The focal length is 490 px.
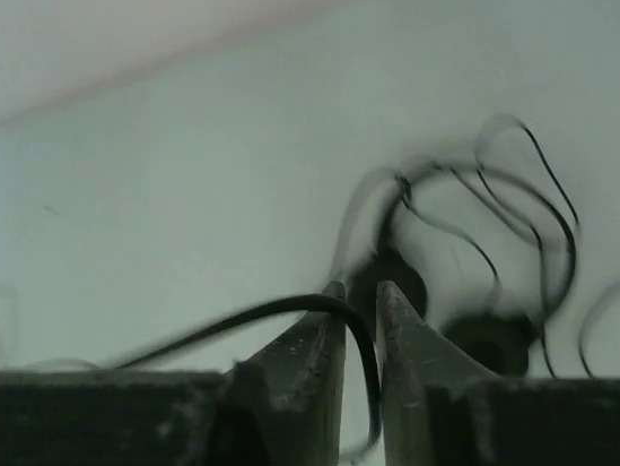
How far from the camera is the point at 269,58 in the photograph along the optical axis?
1.753 ft

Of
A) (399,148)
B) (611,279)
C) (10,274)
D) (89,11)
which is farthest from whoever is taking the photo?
(10,274)

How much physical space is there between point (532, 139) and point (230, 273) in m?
0.300

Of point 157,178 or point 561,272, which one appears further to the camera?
point 157,178

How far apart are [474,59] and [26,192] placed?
51.8 centimetres

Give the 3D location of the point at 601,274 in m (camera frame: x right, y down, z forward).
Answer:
(0.228, 0.032, 0.356)

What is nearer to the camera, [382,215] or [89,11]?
[382,215]

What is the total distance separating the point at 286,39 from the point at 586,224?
0.361 meters

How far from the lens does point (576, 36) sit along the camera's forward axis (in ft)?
1.381

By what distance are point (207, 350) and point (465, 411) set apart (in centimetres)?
44.2

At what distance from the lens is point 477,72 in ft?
1.459

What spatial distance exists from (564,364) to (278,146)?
0.326 meters

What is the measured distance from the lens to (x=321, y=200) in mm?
460

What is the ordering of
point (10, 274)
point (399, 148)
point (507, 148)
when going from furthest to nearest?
point (10, 274) > point (399, 148) > point (507, 148)

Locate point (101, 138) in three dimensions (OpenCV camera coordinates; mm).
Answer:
(-236, -108, 582)

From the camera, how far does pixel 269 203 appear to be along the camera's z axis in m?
0.480

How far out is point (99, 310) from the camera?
510mm

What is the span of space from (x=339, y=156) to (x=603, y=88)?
0.801ft

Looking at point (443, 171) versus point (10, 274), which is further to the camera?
point (10, 274)

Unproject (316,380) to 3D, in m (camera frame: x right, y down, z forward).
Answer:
(0.001, 0.023, 0.078)

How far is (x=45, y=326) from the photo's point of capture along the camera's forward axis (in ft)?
1.729

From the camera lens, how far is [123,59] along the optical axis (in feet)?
1.862

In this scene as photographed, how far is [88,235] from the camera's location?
21.43 inches
